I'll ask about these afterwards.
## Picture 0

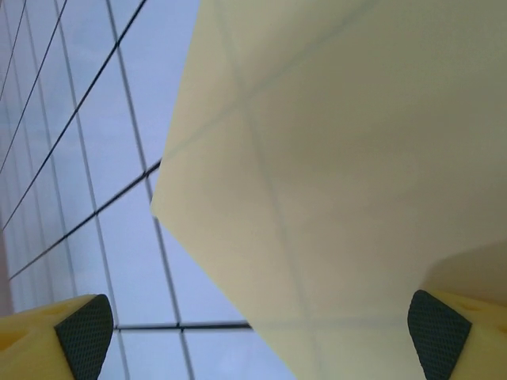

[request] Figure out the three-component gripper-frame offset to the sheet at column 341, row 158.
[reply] 2.9 centimeters to the right; 3.4 centimeters up; 3.7 centimeters forward.
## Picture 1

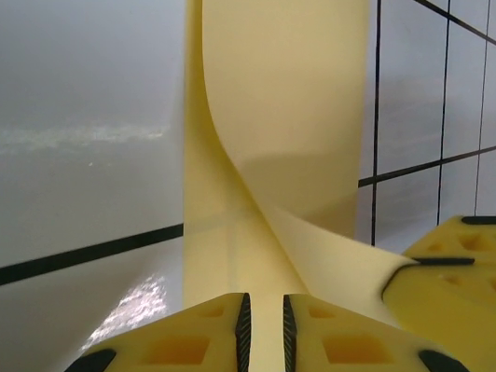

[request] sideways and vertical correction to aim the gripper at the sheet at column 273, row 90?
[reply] 0.2 centimeters to the right; 4.1 centimeters up.
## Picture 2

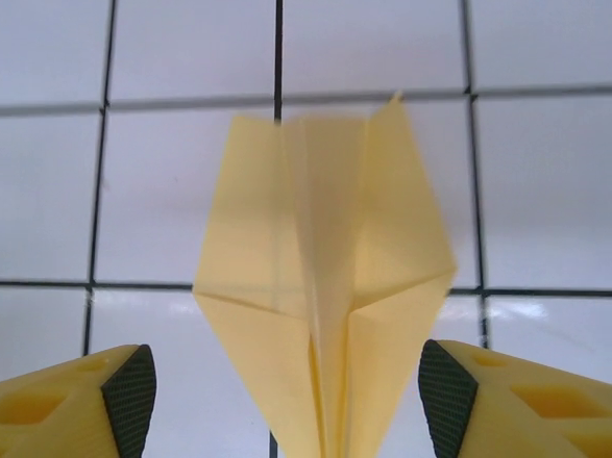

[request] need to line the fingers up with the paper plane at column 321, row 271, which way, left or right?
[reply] Right.
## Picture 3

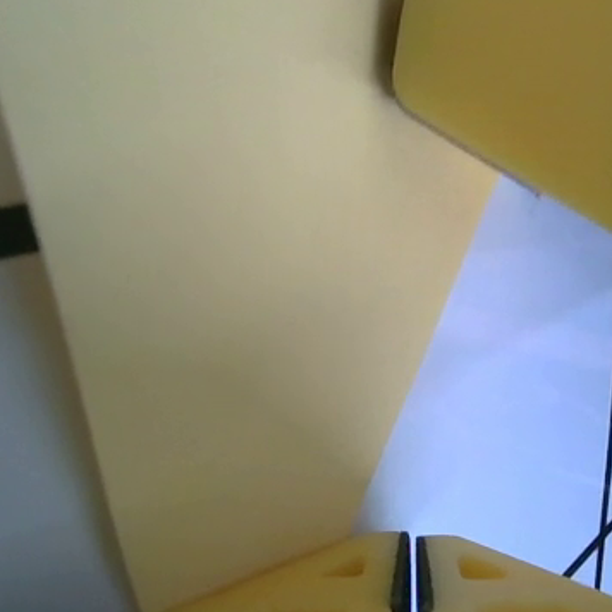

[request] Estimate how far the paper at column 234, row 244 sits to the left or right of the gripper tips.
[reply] 1.8 centimeters to the left.
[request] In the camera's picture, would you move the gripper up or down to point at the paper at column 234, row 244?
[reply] Up.
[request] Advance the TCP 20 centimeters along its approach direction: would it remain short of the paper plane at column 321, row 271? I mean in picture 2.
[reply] No.
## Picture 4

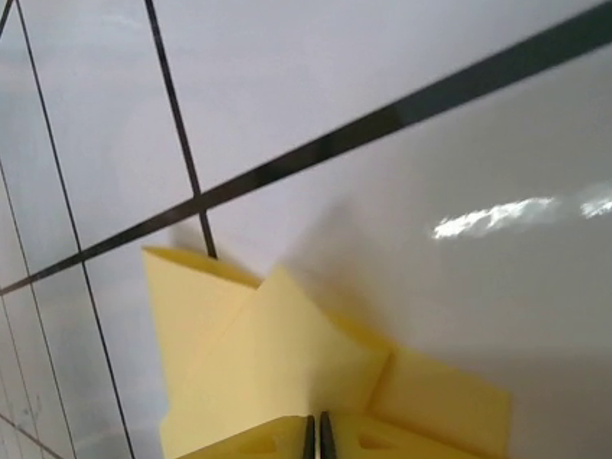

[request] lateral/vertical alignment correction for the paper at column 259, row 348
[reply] 1.2 centimeters to the left; 0.3 centimeters up.
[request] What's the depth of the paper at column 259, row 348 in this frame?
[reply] Approx. 11.1 centimeters.
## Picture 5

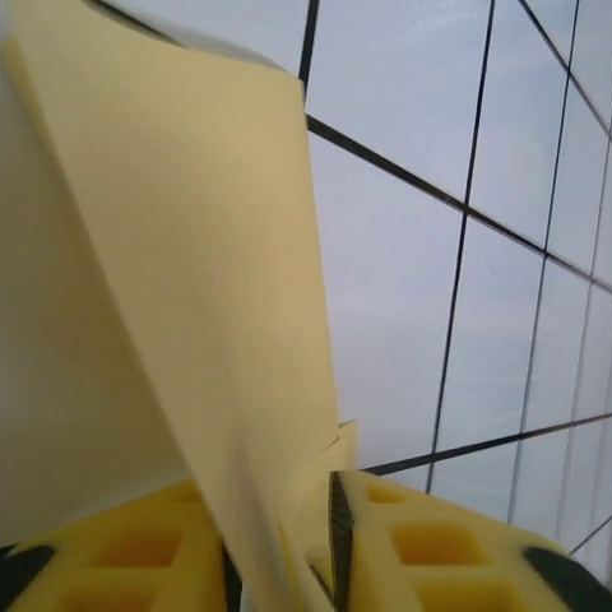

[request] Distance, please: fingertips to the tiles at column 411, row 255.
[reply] Approx. 10.7 centimeters.
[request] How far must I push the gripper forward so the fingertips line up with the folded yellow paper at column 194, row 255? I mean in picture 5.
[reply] Approx. 3.2 centimeters.
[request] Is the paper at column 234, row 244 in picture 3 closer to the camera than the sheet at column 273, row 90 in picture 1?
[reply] Yes.
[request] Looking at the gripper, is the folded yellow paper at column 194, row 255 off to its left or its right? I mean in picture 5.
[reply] Left.
